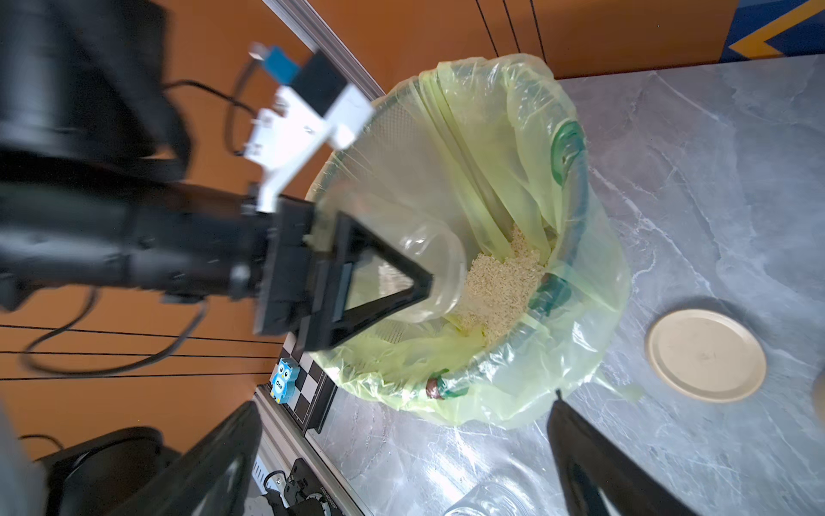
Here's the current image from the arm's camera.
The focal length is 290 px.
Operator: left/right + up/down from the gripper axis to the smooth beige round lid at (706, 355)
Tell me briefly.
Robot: Shift 11.4 inches right and 4.7 inches down.
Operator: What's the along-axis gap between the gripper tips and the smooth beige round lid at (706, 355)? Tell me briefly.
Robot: About 5.8 inches, forward only.
